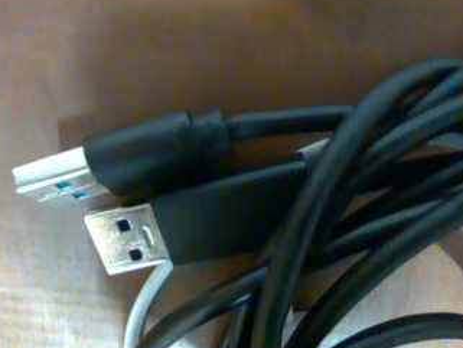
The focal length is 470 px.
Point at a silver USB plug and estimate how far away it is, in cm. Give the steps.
Position in the image: (123, 227)
Edge pixels: (97, 247), (158, 225)
Apparent size = sqrt((158 - 97)^2 + (247 - 225)^2) = 65 px
Physical size: about 1.3 cm
Distance = focal length * physical size / apparent size = 470 * 1.3 / 65 = 9.4 cm
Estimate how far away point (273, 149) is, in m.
0.089
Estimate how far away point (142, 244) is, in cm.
8.8
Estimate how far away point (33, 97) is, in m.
0.081
